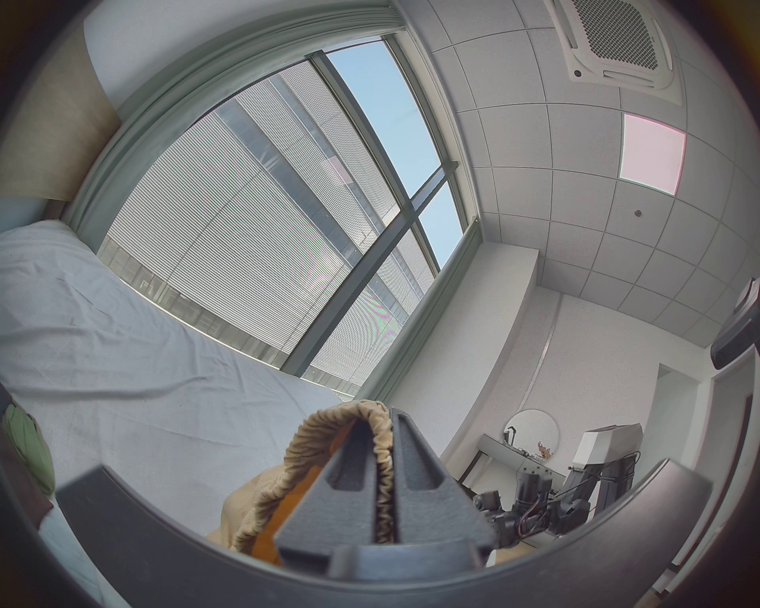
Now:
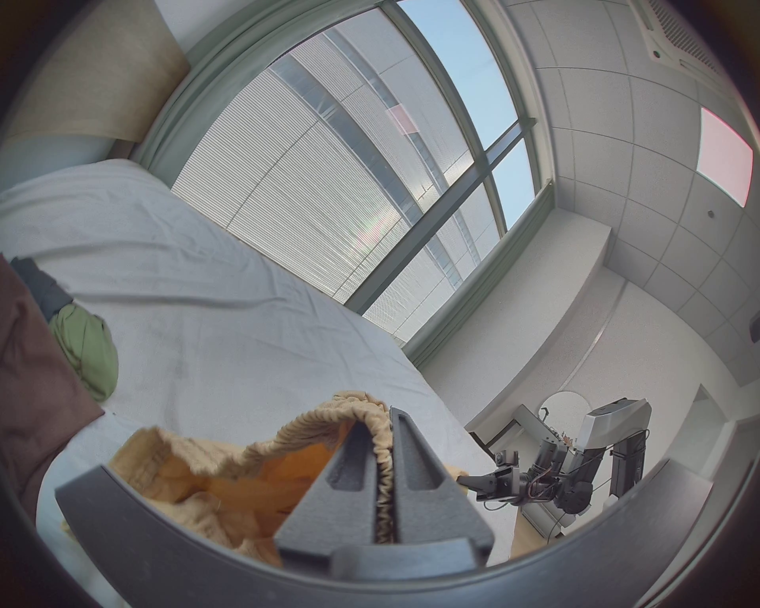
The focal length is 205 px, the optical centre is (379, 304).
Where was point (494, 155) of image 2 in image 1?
[420, 201]
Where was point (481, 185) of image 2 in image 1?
[409, 231]
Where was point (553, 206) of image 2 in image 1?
[481, 240]
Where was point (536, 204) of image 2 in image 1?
[465, 241]
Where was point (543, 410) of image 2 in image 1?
[510, 429]
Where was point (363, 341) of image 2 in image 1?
[298, 409]
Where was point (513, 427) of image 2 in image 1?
[481, 459]
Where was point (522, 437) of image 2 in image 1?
[492, 467]
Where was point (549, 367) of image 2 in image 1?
[503, 391]
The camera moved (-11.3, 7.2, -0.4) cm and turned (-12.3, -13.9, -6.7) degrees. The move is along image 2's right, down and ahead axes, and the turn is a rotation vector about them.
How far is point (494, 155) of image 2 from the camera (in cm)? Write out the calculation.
In image 1: (420, 201)
Lens distortion: too large to triangulate
Depth ≈ 137.6 cm
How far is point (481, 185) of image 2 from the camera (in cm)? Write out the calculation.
In image 1: (409, 231)
Lens distortion: too large to triangulate
Depth ≈ 156.4 cm
